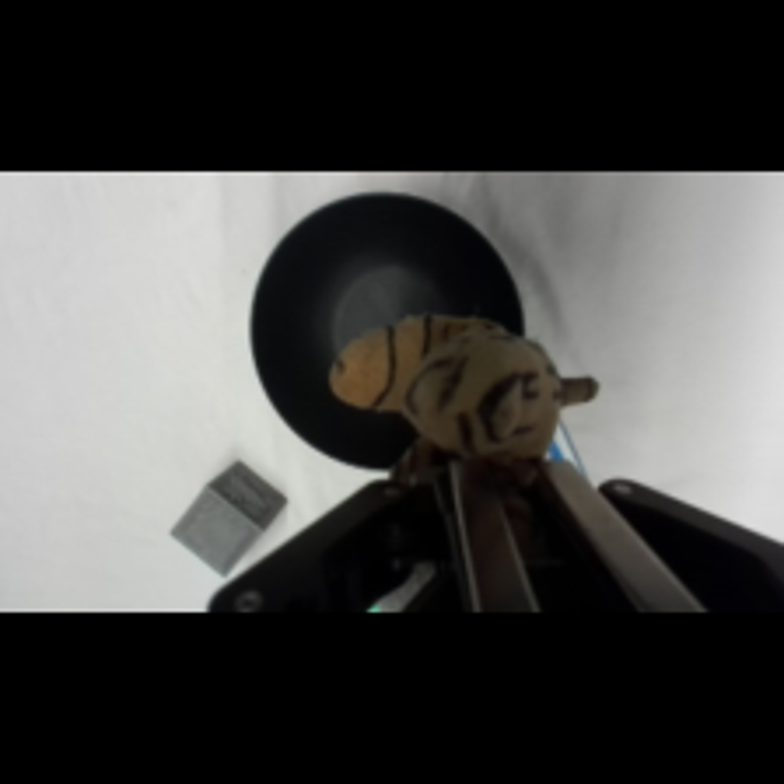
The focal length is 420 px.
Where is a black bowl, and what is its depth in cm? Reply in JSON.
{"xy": [362, 264], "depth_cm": 31.1}
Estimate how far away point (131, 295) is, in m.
0.346
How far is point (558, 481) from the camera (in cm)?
10.5
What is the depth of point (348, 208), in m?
0.259
